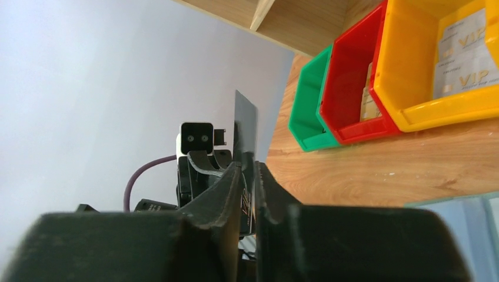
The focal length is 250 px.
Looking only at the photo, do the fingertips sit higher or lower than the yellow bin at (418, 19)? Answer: lower
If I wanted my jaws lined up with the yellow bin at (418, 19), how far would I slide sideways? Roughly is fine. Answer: right 9 in
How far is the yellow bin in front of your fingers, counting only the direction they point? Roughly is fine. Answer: 10 in
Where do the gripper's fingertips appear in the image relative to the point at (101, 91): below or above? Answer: below
